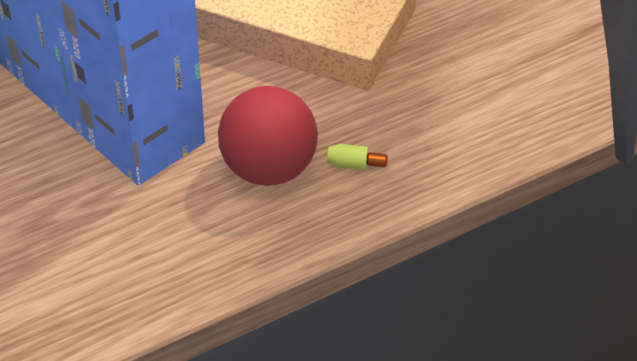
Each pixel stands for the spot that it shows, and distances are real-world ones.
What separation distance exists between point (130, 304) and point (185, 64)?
0.507 feet

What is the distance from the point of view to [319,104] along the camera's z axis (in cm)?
87.3

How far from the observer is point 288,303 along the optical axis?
2.561 feet

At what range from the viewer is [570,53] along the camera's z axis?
91.4cm

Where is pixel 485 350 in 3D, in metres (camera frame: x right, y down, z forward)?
(0.251, 0.255, 1.856)

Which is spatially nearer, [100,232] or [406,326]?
[100,232]

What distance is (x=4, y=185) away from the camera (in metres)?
0.82

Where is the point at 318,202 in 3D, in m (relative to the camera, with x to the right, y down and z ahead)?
(0.000, 0.015, 0.814)

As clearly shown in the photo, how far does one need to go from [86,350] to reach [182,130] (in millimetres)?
165

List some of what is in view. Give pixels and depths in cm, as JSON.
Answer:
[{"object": "plug", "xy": [354, 157], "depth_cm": 82.2}]

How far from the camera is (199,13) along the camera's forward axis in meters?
0.90

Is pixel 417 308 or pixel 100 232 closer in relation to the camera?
pixel 100 232

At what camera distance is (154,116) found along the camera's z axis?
788mm

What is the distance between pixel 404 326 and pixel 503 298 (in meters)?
0.17

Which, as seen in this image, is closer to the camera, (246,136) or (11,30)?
(246,136)

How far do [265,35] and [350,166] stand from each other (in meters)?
0.12

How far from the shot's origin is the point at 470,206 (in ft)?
2.68

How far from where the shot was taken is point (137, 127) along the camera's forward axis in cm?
78.1
